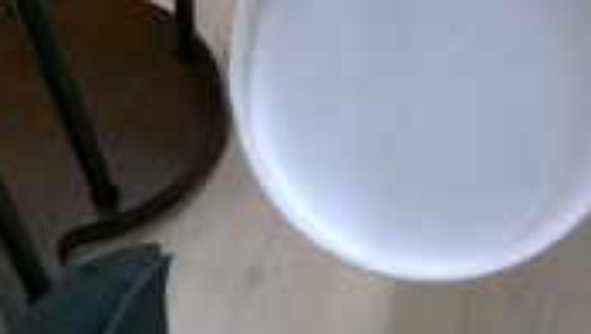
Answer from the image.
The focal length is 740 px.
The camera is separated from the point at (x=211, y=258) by 229 mm.
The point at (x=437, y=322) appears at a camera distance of 217 mm.
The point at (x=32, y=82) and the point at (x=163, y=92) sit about 43 mm from each other.
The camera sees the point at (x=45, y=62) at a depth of 179 mm.
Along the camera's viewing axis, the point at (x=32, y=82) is 255 mm out.
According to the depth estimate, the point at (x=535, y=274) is 228 mm from the camera.
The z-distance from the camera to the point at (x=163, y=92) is 255 mm.
